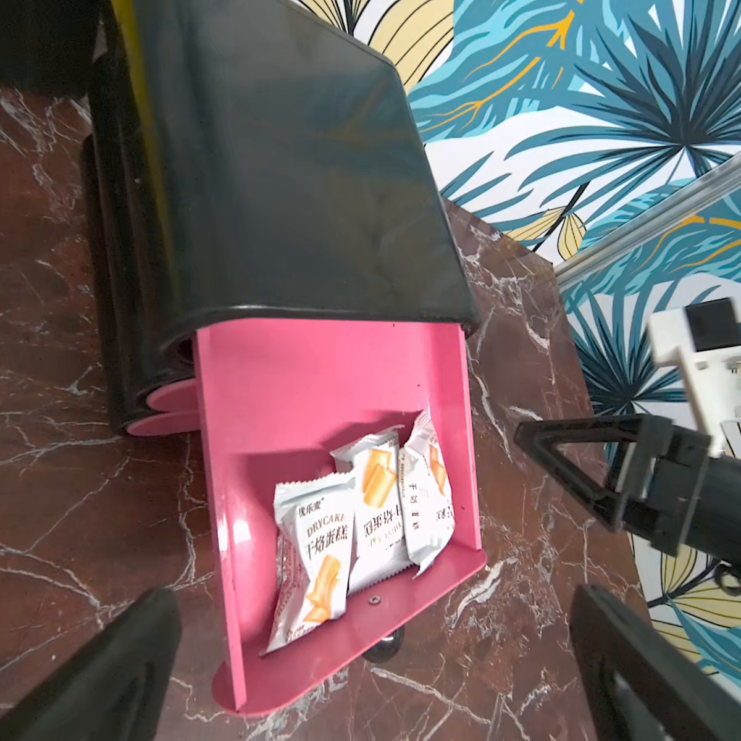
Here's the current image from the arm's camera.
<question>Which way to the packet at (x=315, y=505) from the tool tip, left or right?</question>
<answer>Left.</answer>
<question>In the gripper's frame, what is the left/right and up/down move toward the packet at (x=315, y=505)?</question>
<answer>Left 28 mm, down 58 mm.</answer>
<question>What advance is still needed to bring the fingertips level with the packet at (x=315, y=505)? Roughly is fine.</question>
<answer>90 mm.</answer>
